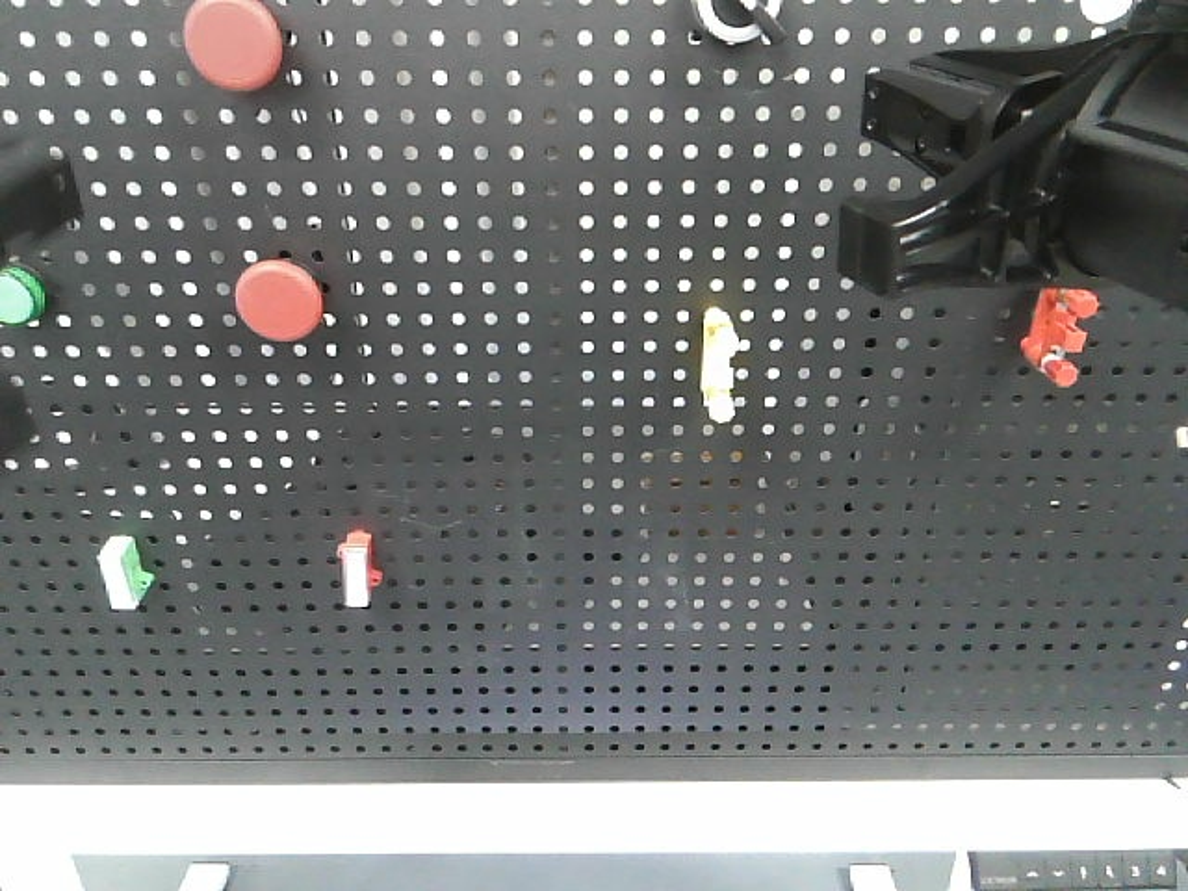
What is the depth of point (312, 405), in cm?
46.6
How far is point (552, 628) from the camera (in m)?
0.531
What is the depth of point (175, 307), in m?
0.446
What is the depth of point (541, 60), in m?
0.397
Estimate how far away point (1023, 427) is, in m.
0.481
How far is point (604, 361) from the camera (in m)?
0.461
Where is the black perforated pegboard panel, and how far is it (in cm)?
(424, 392), 46.4 cm
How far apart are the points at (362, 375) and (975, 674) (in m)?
0.396
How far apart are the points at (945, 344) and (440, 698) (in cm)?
35.4
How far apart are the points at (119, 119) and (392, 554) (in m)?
0.249
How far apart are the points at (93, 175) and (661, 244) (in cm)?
26.0
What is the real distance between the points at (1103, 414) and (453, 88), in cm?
36.5
